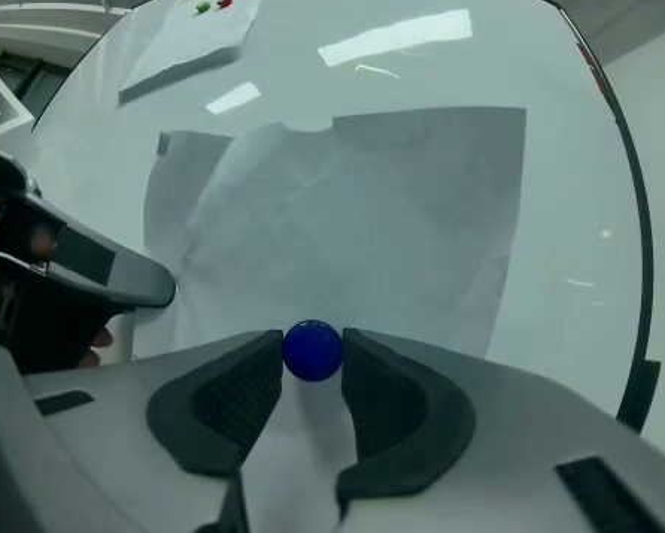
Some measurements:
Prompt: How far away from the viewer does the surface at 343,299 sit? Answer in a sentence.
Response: That's 5 inches.

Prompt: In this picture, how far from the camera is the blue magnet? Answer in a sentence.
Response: It's 4 inches away.

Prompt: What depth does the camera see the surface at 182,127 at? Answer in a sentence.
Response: That's 6 inches.

